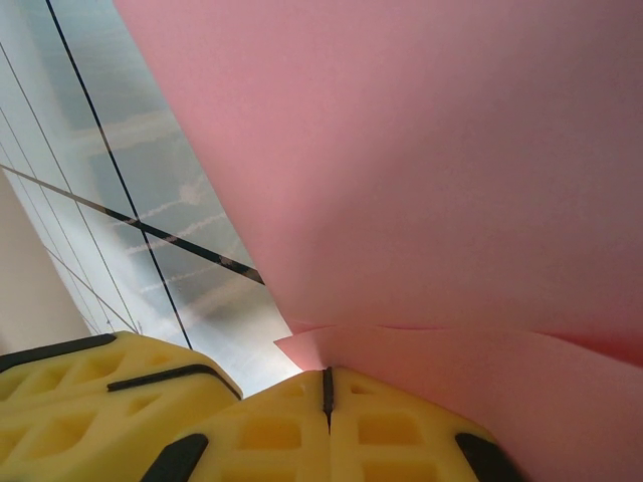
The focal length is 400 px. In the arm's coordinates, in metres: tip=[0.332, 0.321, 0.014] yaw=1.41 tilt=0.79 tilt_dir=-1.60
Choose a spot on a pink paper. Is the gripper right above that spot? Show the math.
Pink paper: at (559, 404)
Where the gripper would land: (336, 385)
Gap right in the picture ≈ 0.041 m
Gap up in the picture ≈ 0.033 m (as if seen from straight overhead; perspective puts the point's pixel below the landing spot)
Picture right, in the arm's axes = (cos(yaw), sin(yaw)) = (cos(1.41), sin(1.41)) = (0.160, 0.987)
Picture up, in the arm's axes = (-sin(yaw), cos(yaw)) = (-0.987, 0.160)
Move = gap right * picture right + gap up * picture up = 0.041 * (0.160, 0.987) + 0.033 * (-0.987, 0.160) = (-0.026, 0.046) m
Goal = tip + move = (0.332, 0.321) + (-0.026, 0.046) = (0.306, 0.367) m
Distance to move = sqrt((-0.026)^2 + 0.046^2) = 0.053 m
Lined up (within 0.02 m)? 0.053 >= 0.02, so no
